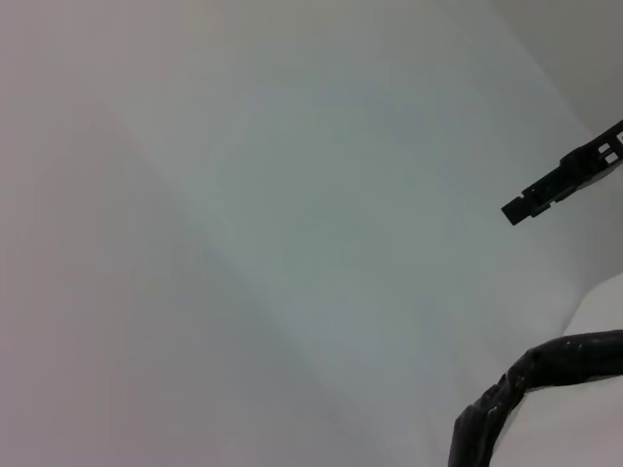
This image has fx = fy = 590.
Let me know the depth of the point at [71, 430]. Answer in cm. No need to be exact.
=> 34 cm
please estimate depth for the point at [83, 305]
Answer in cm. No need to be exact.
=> 36 cm
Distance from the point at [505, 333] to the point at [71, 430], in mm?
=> 363 mm
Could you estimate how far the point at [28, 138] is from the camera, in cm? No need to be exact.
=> 39 cm
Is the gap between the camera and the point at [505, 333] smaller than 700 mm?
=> yep
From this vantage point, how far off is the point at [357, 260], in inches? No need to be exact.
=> 19 in
